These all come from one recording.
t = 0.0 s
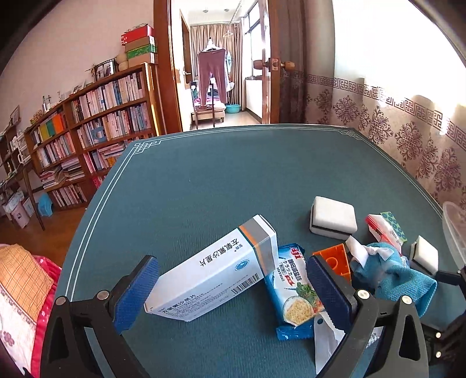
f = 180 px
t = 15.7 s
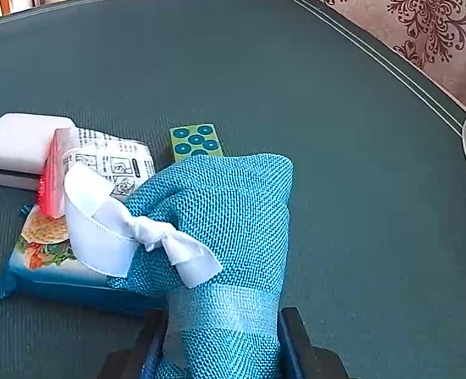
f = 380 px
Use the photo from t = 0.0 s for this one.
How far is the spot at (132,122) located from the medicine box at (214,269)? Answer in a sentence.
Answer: From the spot at (132,122) to the medicine box at (214,269) it is 1.419 meters.
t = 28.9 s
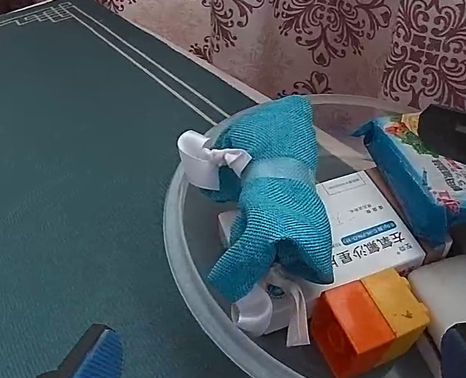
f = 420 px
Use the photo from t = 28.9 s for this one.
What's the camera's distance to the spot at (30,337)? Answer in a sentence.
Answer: The spot at (30,337) appears at a camera distance of 0.175 meters.
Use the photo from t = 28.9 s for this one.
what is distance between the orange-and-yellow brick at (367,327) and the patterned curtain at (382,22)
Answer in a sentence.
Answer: The direct distance between the orange-and-yellow brick at (367,327) and the patterned curtain at (382,22) works out to 0.271 meters.
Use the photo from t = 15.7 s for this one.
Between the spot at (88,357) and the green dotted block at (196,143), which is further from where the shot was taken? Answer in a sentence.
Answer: Between the green dotted block at (196,143) and the spot at (88,357), the greater distance from the camera belongs to the green dotted block at (196,143).
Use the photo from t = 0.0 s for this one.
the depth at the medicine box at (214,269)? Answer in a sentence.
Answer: The camera's distance to the medicine box at (214,269) comes out to 0.104 meters.
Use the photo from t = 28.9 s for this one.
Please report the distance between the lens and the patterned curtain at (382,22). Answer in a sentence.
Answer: The scene depth at the patterned curtain at (382,22) is 0.323 meters.
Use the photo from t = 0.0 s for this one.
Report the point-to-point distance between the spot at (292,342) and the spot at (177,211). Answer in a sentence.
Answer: The Euclidean distance from the spot at (292,342) to the spot at (177,211) measures 0.215 meters.
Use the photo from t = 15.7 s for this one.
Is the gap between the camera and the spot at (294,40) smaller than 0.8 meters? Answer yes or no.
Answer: Yes
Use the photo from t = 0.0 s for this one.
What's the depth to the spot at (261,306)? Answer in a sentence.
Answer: The spot at (261,306) sits 0.148 meters from the camera.
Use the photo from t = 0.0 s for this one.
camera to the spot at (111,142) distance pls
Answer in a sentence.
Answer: The camera is separated from the spot at (111,142) by 1.124 meters.
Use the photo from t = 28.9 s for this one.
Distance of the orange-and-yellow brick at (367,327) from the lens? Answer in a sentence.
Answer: Relative to the camera, the orange-and-yellow brick at (367,327) sits at a depth of 0.153 meters.
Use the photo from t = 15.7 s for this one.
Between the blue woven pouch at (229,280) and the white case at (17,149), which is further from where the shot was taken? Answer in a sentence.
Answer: Ranking the white case at (17,149) and the blue woven pouch at (229,280) by depth, the farther comes out as the white case.
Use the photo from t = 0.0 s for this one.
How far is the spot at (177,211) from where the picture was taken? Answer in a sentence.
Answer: Relative to the camera, the spot at (177,211) sits at a depth of 0.245 meters.
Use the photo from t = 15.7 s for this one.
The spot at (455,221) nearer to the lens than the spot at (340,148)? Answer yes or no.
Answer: Yes
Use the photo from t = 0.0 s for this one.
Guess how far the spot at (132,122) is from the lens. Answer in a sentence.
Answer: From the lens, the spot at (132,122) is about 1.099 meters away.
